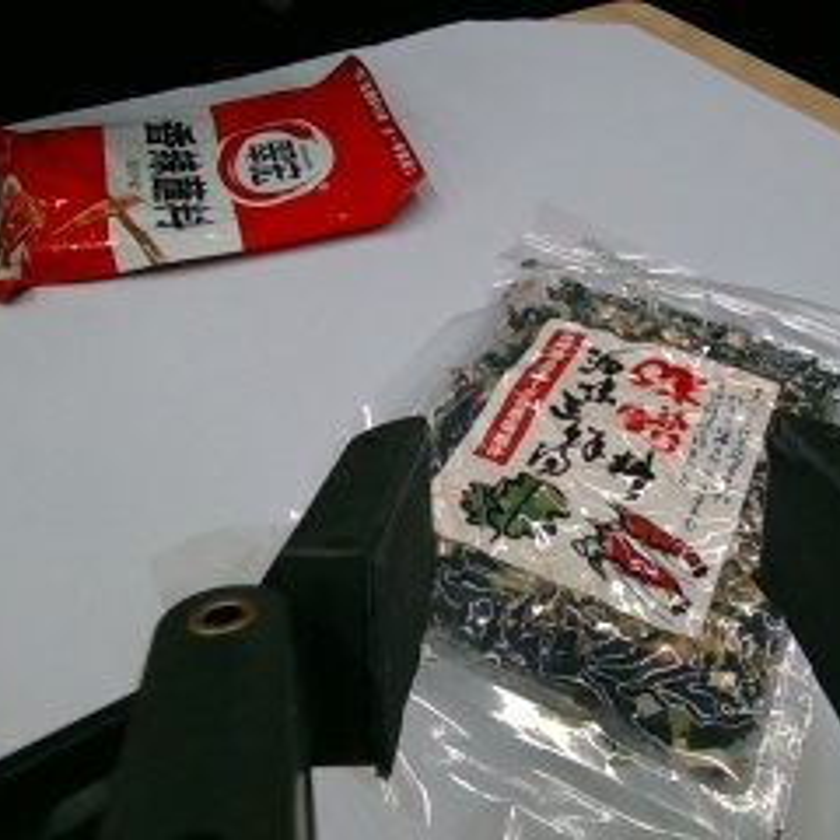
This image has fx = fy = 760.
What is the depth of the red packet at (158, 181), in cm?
37.6
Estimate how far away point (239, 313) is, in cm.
34.5
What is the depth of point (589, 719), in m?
0.214
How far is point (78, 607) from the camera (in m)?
0.247
